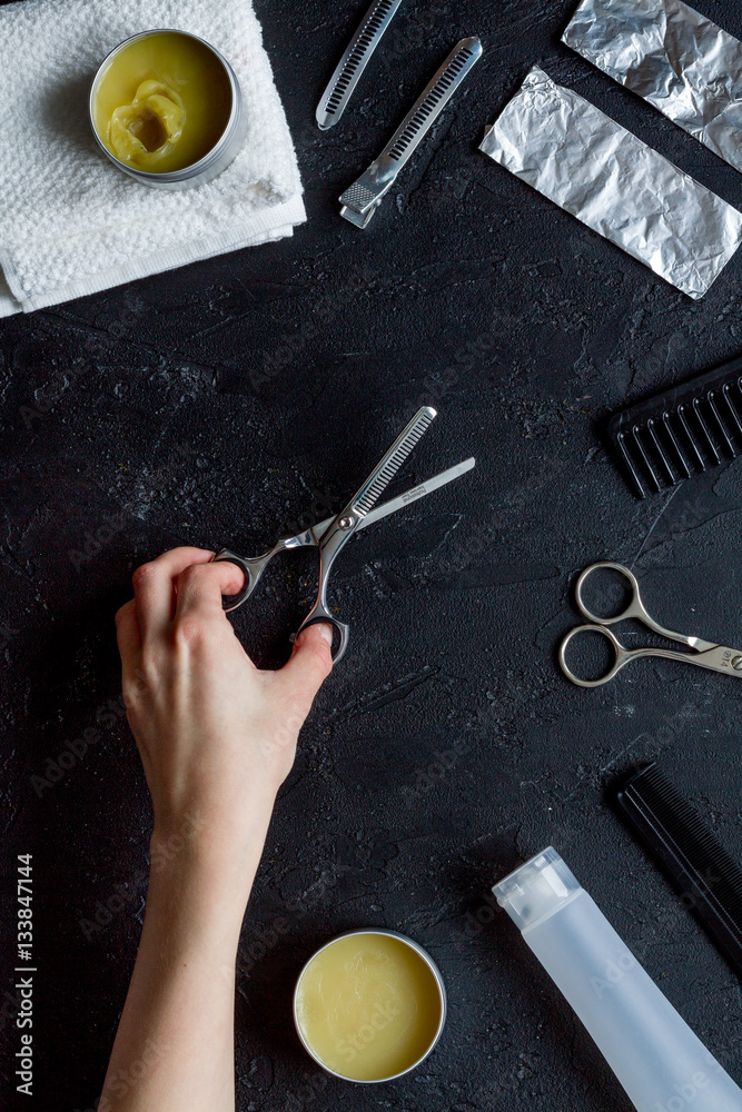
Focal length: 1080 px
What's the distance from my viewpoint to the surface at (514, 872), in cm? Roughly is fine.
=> 54 cm
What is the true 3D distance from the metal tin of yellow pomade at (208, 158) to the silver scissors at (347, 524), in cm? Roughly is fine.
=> 19 cm
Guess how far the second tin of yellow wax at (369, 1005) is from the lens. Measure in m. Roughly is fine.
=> 0.53 m
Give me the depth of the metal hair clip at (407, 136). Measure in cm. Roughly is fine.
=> 56 cm
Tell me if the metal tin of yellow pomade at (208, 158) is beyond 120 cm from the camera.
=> nope
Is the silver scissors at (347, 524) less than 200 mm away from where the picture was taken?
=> nope
